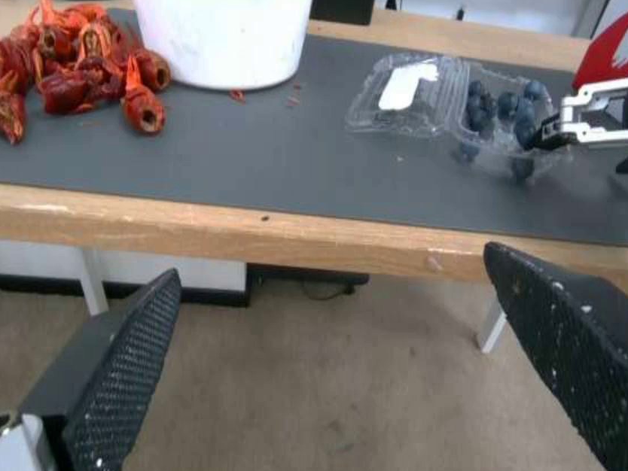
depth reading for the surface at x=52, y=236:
24.7 centimetres
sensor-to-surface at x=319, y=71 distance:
48.7 centimetres
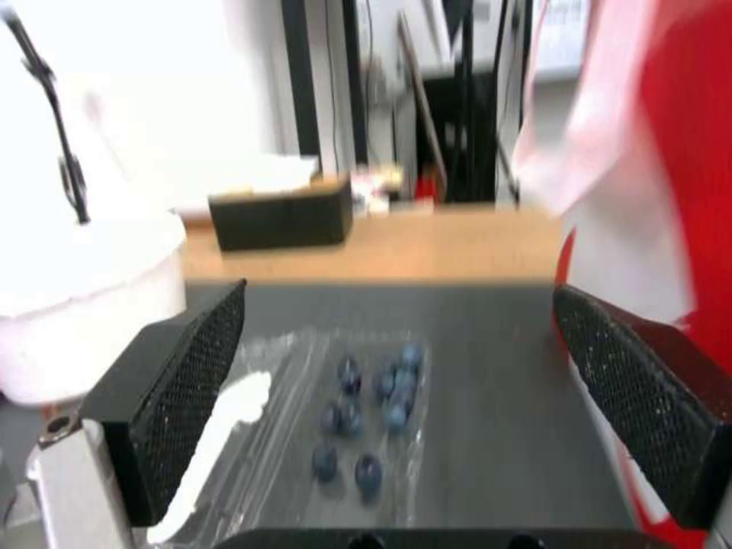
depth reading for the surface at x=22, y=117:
81.1 centimetres
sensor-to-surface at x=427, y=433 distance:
25.0 centimetres
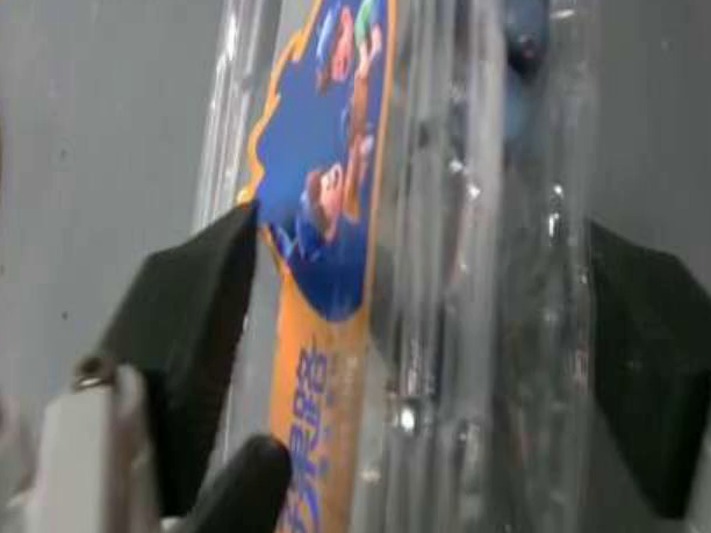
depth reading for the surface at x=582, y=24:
14.7 centimetres
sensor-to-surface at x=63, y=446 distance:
6.8 centimetres
